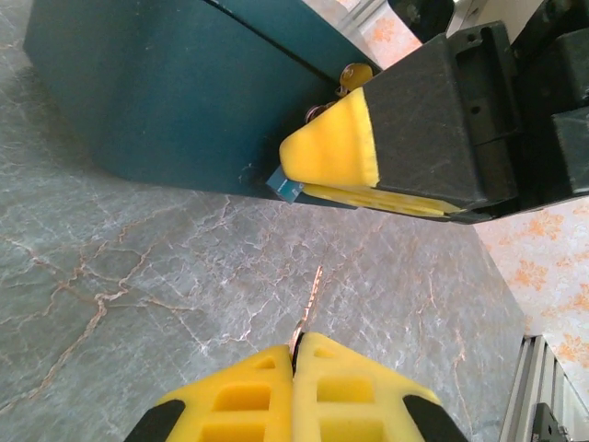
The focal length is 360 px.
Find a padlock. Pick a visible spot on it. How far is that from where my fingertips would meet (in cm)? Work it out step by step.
Where the fingertips would meet: at (294, 355), depth ~ 9.4 cm
Padlock: at (285, 187), depth ~ 14.2 cm
Forward = object depth - fingertip depth = 14.2 - 9.4 = 4.8 cm
Right of the fingertips ~ -0.3 cm
Down from the fingertips ~ -4.8 cm
Distance = sqrt(forward**2 + right**2 + down**2) = sqrt(4.8**2 + (-0.3)**2 + (-4.8)**2) = 6.8 cm
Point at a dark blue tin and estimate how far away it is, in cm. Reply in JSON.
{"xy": [184, 92], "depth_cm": 11.3}
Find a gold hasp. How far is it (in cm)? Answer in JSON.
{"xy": [355, 74], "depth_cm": 14.5}
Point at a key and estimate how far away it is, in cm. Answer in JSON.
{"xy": [311, 299], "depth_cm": 25.0}
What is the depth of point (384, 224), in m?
0.39
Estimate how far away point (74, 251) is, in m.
0.15
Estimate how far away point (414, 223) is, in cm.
45.4
